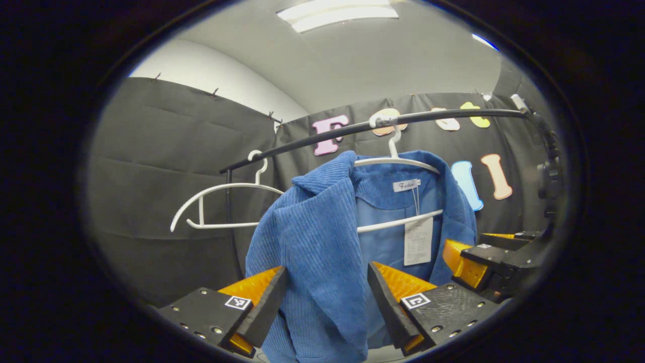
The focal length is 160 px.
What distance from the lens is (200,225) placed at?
212 millimetres

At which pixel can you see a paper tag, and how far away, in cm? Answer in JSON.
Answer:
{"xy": [418, 242], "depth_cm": 21.4}

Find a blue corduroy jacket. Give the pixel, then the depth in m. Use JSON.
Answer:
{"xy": [312, 227], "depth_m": 0.139}

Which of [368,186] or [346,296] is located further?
[368,186]

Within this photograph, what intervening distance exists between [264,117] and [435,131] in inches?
51.84

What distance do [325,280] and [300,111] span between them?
8.917 ft

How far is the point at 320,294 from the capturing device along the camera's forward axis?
125 millimetres

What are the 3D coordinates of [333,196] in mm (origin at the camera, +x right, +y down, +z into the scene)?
(10, 13, 146)

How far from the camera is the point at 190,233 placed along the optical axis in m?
0.58

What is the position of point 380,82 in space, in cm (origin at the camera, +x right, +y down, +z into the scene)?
(88.7, -176.2, 189.0)

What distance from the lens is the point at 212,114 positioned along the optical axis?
2.693 ft

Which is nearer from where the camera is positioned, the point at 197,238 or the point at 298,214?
the point at 298,214

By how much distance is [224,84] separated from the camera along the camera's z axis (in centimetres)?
110.7

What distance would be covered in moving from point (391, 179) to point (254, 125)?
123.7 cm

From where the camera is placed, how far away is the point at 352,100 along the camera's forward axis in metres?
2.40

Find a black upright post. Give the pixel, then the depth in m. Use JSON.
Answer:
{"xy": [229, 212], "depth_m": 0.413}

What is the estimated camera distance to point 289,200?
16.1 centimetres

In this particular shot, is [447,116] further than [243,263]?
No

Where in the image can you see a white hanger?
[398, 161]

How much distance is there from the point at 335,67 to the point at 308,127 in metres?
1.45

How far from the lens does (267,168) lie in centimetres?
110.4

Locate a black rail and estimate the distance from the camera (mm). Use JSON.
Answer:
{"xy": [322, 137], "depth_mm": 285}
